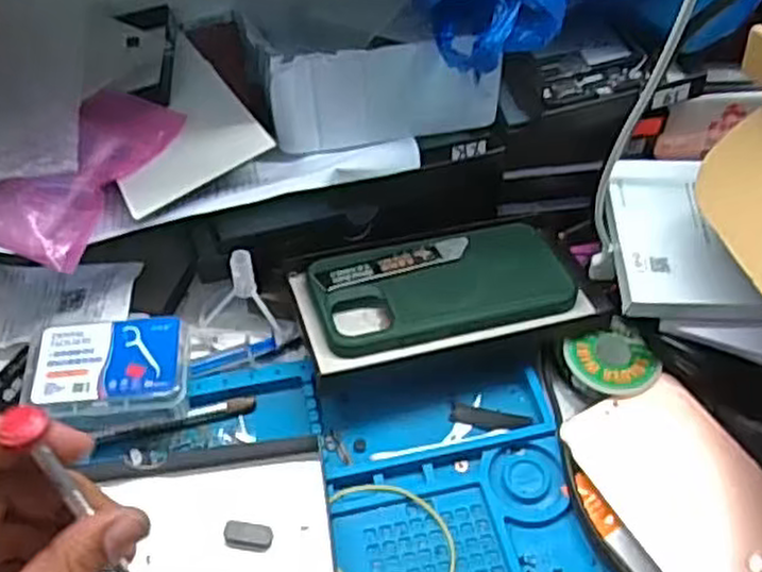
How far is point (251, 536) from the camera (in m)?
0.37
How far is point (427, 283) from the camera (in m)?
0.45
